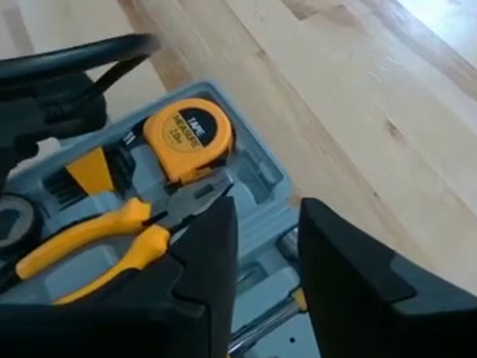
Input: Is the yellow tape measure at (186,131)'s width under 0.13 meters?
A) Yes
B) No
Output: A
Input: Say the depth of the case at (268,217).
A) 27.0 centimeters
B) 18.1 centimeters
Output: A
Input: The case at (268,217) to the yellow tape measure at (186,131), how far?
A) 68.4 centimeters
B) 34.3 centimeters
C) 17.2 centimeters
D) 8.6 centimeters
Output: D
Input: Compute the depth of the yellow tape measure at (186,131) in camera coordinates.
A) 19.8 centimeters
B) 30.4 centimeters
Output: B
